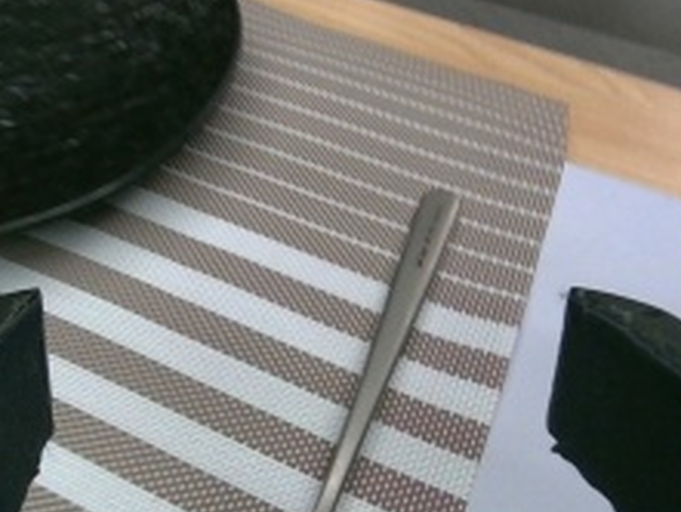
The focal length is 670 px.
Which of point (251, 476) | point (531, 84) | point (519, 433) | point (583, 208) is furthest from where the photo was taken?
point (531, 84)

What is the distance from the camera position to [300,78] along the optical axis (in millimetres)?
273

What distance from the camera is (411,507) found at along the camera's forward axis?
17.6 cm

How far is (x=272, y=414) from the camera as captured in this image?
0.184 metres

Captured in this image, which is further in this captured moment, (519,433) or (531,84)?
(531,84)

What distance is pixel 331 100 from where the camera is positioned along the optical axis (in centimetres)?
26.8

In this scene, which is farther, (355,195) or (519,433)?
(355,195)

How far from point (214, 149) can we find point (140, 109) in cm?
3.0

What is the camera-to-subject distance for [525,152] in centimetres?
26.4

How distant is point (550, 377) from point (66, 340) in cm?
14.3

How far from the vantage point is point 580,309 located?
9.8cm

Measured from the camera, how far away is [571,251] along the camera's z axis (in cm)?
23.8

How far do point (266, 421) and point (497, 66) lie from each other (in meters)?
0.220

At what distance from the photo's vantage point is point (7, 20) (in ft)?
0.839

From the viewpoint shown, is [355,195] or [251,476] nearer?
[251,476]

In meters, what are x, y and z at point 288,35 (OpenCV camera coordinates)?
(-0.024, -0.096, 0.295)

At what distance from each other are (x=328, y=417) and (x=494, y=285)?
0.073 metres

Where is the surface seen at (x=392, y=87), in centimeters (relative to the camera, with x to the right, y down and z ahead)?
(2.0, -6.8, 27.9)

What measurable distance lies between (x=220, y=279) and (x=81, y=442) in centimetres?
6.5

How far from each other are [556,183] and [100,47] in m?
0.177

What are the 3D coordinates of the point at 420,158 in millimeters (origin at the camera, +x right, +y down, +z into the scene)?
(28, -36, 255)

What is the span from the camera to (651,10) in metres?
1.498

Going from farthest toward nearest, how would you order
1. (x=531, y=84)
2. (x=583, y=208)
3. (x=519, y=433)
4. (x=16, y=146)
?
(x=531, y=84), (x=583, y=208), (x=16, y=146), (x=519, y=433)
